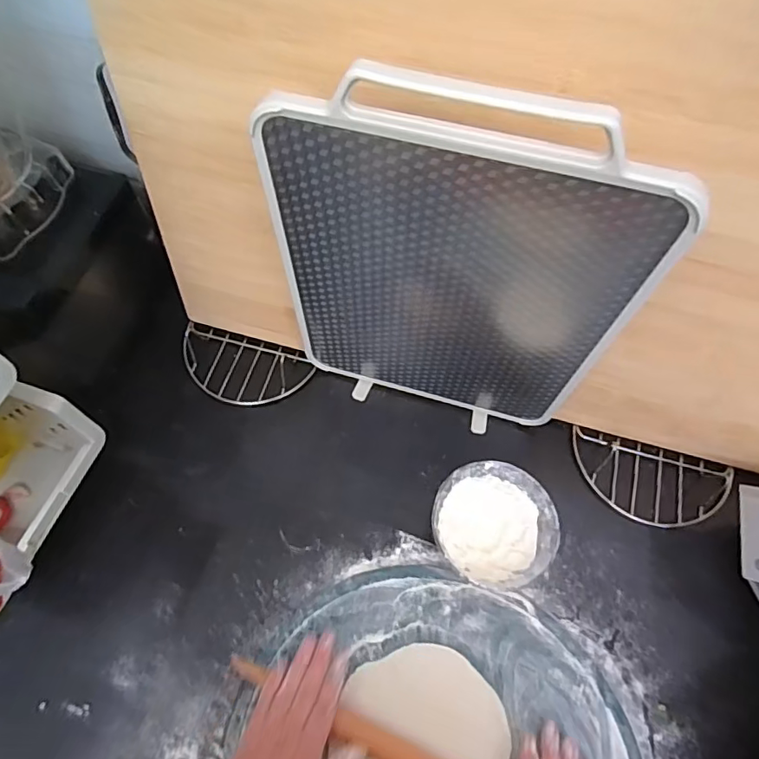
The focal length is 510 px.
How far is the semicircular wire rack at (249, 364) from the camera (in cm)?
62.4
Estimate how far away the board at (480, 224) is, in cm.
44.4
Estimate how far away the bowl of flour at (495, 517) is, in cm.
52.3
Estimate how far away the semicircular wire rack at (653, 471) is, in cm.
56.9
